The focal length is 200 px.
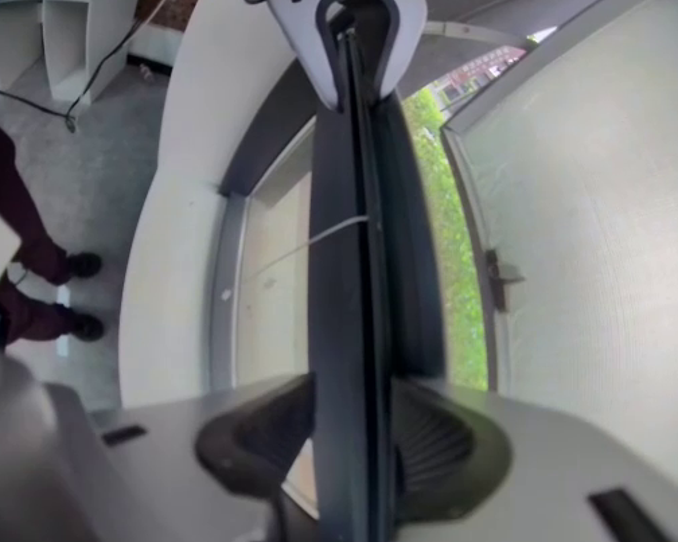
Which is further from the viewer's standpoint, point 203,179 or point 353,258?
point 203,179

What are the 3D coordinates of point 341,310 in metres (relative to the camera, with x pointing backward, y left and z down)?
(-0.138, -0.001, 0.027)

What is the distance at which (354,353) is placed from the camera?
125mm

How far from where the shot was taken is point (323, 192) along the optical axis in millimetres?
174

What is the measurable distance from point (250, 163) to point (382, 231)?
0.662 metres

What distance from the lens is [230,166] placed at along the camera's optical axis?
614mm

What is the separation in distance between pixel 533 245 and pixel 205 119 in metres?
0.825

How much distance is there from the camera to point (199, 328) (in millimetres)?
613

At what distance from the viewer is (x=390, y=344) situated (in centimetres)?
11.8

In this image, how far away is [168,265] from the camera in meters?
0.582

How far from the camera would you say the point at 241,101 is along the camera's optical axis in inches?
16.10

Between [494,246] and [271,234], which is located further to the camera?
[271,234]

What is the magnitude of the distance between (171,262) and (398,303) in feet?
2.541

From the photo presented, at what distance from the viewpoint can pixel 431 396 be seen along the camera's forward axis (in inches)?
2.87

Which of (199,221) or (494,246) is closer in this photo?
(494,246)

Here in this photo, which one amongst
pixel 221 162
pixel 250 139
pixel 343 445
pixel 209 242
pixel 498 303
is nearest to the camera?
pixel 343 445

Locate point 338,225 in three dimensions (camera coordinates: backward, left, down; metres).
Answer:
(-0.150, 0.001, -0.034)

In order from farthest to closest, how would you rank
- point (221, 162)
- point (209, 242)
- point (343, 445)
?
point (209, 242), point (221, 162), point (343, 445)

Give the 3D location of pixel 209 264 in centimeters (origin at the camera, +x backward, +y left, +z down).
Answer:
(-67.9, 47.8, -2.7)

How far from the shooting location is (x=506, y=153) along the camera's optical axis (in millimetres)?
308

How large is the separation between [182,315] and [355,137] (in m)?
0.742

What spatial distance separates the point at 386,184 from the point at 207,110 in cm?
60.4

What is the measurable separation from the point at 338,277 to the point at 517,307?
1.152 ft
